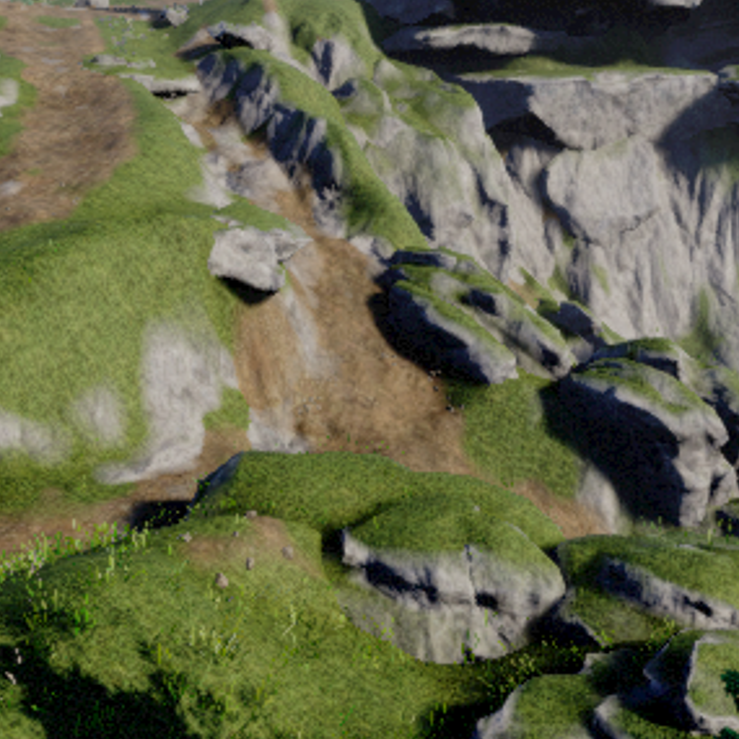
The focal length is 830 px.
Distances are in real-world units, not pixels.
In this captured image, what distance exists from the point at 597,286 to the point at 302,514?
47938 mm

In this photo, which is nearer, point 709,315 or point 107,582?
point 107,582

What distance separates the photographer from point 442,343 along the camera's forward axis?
1434 inches

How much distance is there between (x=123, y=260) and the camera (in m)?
29.6

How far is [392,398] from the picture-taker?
35.6 m

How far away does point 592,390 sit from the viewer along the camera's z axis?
34509 mm

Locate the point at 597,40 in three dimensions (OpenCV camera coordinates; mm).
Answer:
(18805, -27667, 69269)

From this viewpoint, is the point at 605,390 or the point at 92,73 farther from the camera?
the point at 92,73

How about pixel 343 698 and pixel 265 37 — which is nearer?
pixel 343 698

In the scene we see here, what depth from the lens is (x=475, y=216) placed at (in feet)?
182

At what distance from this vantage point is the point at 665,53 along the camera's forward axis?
7417 centimetres

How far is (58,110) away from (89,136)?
581 cm

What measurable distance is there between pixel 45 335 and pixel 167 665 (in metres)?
15.3

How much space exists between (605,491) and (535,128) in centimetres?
3905

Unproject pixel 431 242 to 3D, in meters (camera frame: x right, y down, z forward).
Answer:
(3.91, -8.58, 55.08)

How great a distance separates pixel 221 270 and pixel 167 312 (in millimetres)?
2989

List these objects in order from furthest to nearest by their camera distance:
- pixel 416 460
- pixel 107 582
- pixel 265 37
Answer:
pixel 265 37, pixel 416 460, pixel 107 582

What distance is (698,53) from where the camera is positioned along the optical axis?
7379 cm

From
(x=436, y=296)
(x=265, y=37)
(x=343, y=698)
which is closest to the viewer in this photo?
(x=343, y=698)

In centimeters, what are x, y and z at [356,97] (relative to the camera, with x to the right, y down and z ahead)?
(-93, -1950, 5741)

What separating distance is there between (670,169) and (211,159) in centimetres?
4060

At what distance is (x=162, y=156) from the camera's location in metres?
39.0

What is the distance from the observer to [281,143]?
1871 inches
